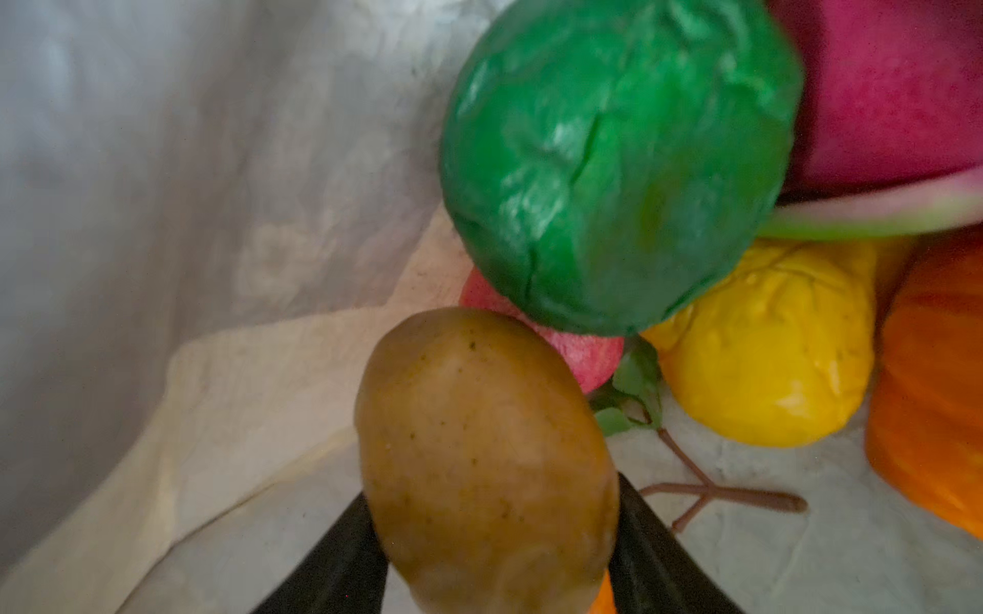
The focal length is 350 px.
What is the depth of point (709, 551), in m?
0.129
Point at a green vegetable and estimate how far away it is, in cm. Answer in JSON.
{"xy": [616, 148], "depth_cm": 5.6}
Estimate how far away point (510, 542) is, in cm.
6.7
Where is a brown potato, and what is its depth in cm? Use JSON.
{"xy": [489, 476], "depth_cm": 6.7}
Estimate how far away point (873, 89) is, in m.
0.063
